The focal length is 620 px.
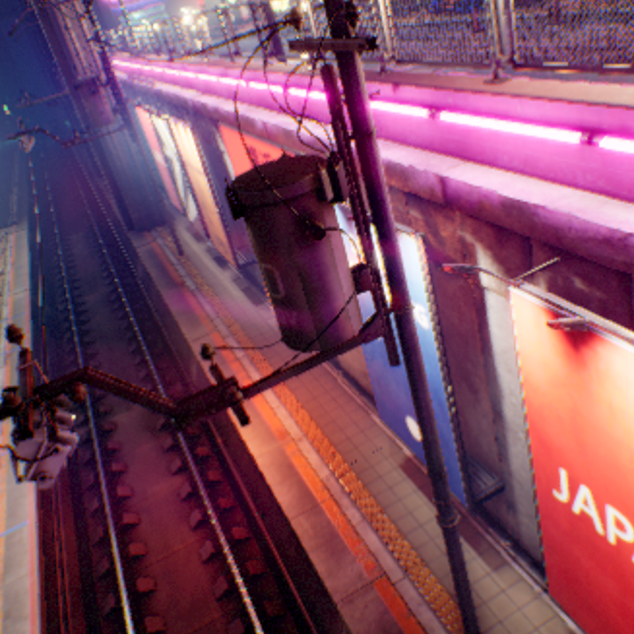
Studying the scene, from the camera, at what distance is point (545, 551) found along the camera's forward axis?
24.1 ft

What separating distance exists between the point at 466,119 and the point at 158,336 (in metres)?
17.2

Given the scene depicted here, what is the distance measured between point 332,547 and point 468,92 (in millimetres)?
7776

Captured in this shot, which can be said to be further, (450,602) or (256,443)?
(256,443)

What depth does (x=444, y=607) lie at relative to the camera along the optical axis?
9.41 m

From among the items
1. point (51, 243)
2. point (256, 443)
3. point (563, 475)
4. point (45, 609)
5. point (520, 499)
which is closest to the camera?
point (563, 475)

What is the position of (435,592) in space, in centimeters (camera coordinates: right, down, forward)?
(180, 411, 966)

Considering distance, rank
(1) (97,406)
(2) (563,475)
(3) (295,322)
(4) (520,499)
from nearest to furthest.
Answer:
(3) (295,322) → (2) (563,475) → (4) (520,499) → (1) (97,406)

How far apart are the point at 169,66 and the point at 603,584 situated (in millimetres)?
19622

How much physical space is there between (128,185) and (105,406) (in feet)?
40.6

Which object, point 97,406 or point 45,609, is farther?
point 97,406

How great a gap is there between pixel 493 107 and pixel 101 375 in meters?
4.64

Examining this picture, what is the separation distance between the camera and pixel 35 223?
121 feet

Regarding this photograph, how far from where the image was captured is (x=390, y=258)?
19.5ft

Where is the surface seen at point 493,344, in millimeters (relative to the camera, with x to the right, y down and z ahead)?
(2218, 310, 7764)

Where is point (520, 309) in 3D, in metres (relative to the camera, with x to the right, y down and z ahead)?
(1.87, -0.09, 5.65)

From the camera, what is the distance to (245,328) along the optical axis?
715 inches

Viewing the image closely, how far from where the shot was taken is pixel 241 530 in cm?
1324

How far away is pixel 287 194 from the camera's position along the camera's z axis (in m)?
4.93

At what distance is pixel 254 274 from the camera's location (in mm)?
19956

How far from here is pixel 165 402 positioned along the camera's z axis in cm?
562

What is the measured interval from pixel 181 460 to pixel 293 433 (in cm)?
355

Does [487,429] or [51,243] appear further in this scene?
[51,243]
